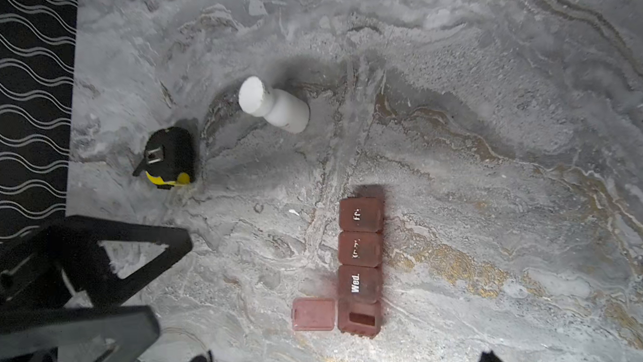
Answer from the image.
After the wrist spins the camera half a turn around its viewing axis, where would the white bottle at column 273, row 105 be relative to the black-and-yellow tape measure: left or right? Left
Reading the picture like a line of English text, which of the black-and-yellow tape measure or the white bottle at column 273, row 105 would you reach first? The black-and-yellow tape measure
